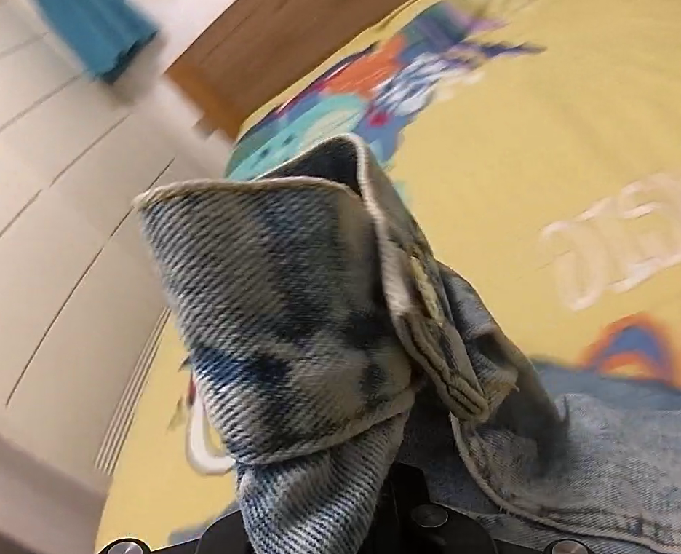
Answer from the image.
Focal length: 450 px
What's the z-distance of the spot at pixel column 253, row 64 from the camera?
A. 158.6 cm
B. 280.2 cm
A
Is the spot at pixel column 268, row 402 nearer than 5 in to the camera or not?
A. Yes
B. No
A
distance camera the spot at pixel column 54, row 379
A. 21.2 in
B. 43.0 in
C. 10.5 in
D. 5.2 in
B
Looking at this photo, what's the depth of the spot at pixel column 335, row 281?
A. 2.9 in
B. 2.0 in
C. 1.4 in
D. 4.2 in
A
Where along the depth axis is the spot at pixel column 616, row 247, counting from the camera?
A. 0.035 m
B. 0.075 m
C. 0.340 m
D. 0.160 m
C
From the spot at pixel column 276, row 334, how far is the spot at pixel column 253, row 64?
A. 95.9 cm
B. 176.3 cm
B
